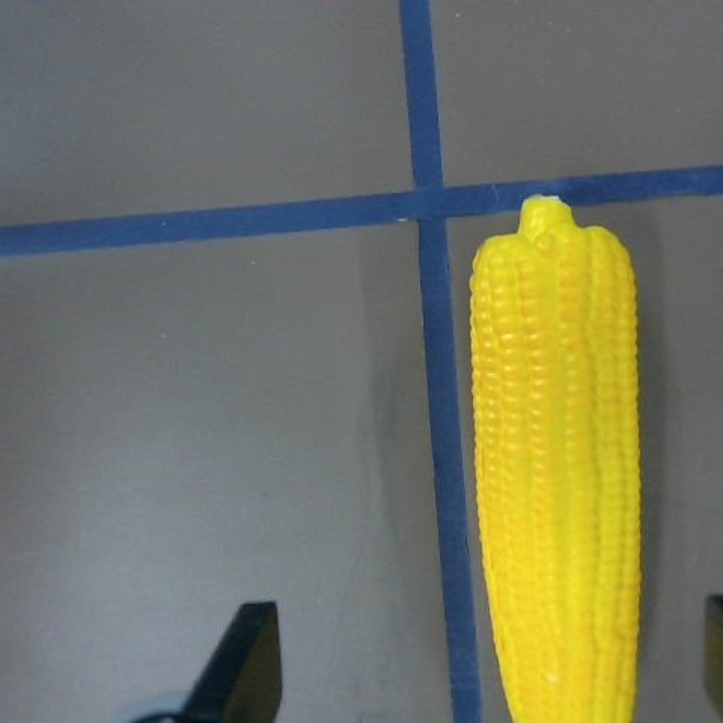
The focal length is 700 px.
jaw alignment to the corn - right 20 mm, then up 31 mm
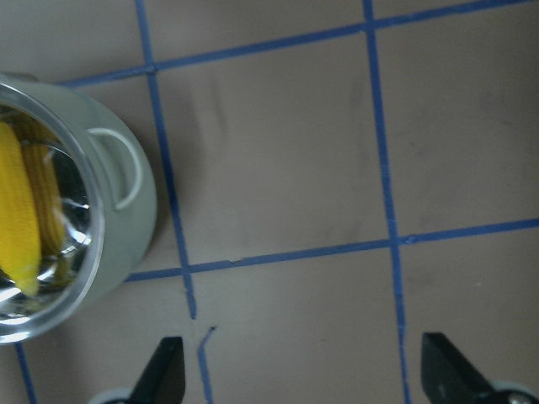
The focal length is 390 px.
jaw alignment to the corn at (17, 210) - left 265 mm, then up 27 mm
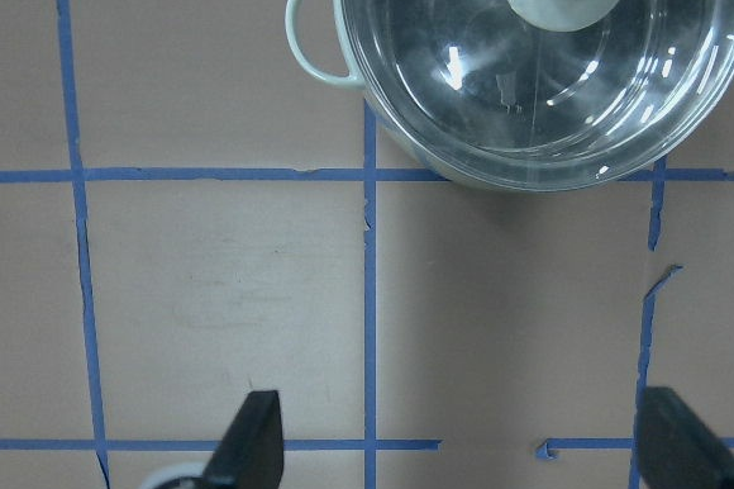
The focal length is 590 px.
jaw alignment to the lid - right 77 mm, then up 107 mm
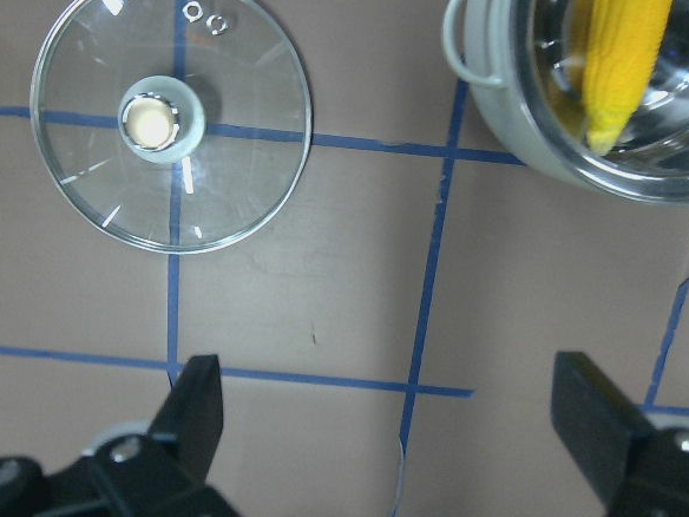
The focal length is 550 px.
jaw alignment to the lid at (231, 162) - left 121 mm, then up 30 mm
